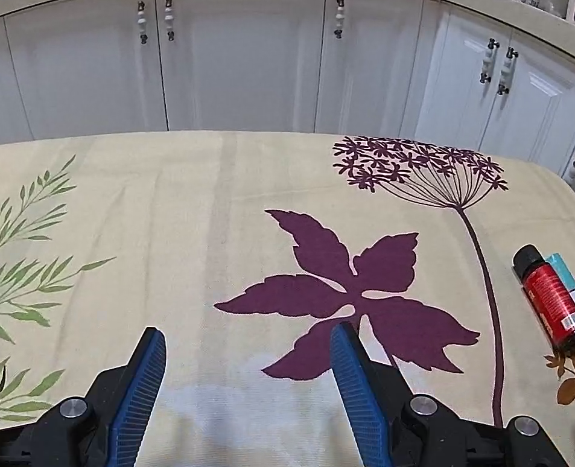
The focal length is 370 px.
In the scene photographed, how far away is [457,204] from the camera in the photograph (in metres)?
0.264

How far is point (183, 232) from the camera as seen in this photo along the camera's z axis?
0.219 metres

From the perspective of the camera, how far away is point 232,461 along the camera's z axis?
0.125m

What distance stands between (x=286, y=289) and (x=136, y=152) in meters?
0.185

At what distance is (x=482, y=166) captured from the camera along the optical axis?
0.311m

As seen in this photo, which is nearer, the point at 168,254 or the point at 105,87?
the point at 168,254

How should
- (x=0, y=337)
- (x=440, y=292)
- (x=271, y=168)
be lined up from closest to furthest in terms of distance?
(x=0, y=337) < (x=440, y=292) < (x=271, y=168)

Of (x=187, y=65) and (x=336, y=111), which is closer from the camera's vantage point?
(x=187, y=65)

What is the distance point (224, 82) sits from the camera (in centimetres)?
95.2

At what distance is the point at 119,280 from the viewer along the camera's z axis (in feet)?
0.615

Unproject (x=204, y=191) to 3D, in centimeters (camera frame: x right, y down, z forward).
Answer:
(-5.7, -2.9, 25.1)

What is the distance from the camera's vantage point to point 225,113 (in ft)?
3.338

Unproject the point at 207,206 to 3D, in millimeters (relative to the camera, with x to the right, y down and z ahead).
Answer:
(-52, -18, 239)

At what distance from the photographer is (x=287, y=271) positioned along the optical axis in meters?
0.203

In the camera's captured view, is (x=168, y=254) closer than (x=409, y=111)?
Yes

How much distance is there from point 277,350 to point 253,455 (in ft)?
0.169

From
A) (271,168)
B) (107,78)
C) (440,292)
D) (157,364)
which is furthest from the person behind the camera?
(107,78)

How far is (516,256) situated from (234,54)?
2.932ft

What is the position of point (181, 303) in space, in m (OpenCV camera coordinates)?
(-0.054, 0.035, 0.180)

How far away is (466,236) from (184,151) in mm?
226

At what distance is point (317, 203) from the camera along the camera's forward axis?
25.1cm

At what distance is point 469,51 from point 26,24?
117.0 cm

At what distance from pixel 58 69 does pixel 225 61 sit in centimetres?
46.9
